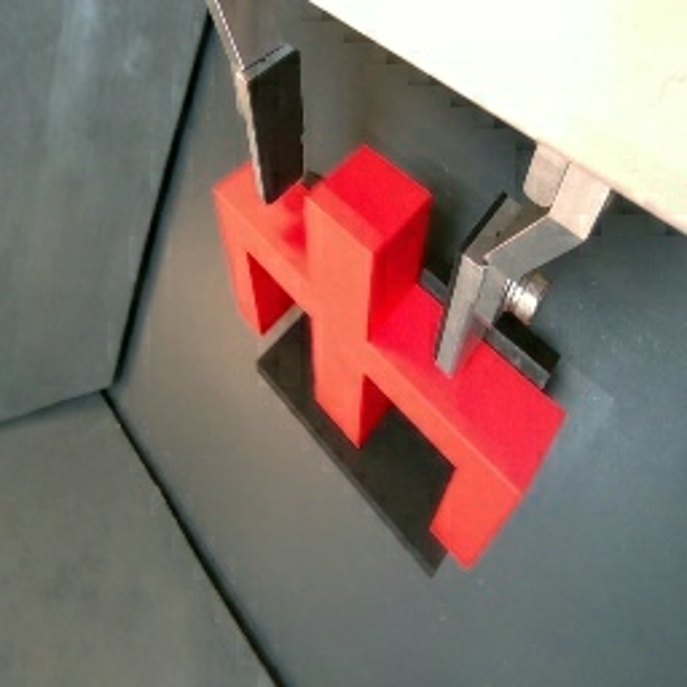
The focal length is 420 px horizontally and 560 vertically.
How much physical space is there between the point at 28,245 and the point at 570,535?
376 mm

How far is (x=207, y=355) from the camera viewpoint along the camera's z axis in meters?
0.304

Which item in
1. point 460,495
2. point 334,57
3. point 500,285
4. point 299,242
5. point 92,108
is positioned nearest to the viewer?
point 500,285

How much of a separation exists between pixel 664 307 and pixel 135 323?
35.0cm

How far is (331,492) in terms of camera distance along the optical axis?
25.3 cm

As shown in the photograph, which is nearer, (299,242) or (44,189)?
(299,242)

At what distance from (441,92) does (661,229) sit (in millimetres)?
105

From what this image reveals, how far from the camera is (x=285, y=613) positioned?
0.278 meters

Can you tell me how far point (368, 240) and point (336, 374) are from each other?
0.217 ft

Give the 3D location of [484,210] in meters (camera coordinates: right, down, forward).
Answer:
(0.070, -0.047, 0.198)

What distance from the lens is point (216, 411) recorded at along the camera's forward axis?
0.996 feet

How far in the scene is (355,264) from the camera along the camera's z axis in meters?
0.135

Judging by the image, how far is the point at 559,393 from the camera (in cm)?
18.5

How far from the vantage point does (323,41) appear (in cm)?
23.9

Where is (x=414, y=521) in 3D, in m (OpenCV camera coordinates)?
(0.036, 0.061, 0.191)

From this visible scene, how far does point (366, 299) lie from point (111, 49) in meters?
0.247

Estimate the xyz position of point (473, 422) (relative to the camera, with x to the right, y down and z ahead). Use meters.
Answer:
(0.045, 0.020, 0.138)

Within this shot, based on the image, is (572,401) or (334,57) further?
(334,57)

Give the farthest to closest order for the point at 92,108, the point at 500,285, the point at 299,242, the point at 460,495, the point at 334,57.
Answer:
the point at 92,108, the point at 334,57, the point at 299,242, the point at 460,495, the point at 500,285

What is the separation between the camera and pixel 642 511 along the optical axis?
17.2cm

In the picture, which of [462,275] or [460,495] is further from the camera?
[460,495]

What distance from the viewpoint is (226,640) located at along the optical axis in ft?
0.948

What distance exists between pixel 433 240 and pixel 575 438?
95 mm
